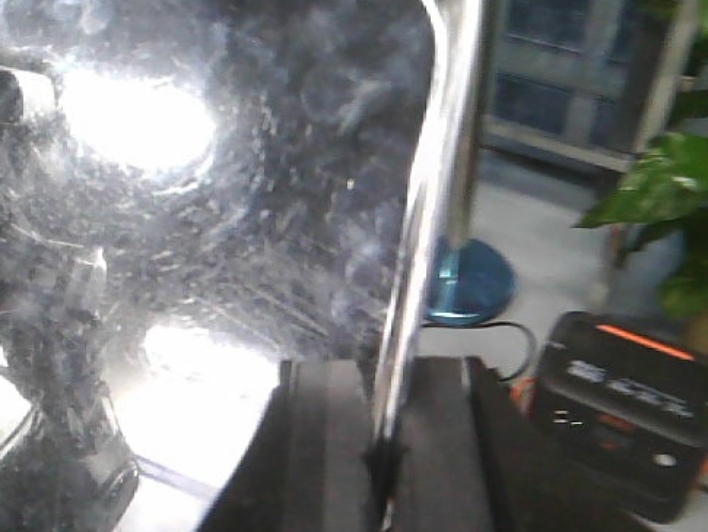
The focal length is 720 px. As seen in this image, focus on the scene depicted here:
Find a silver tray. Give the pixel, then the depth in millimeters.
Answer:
[193, 177], 177 millimeters

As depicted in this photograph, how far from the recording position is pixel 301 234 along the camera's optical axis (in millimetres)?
166

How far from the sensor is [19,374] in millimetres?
186

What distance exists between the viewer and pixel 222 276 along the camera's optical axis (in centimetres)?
17.3

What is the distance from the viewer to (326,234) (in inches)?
6.38

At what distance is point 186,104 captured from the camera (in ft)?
0.587

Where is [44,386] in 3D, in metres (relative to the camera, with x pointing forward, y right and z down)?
(0.183, -0.076, 0.029)

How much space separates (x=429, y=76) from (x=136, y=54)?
3.16 inches

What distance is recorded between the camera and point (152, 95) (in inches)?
7.18

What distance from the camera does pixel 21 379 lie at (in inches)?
7.32

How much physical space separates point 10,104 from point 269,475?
0.151 m

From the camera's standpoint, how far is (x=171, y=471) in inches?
6.78

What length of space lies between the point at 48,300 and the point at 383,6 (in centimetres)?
10.9

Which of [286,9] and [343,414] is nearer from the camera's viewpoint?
[343,414]

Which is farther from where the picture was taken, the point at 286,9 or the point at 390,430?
the point at 286,9

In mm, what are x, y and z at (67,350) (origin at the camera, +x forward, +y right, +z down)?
(182, -70, 20)
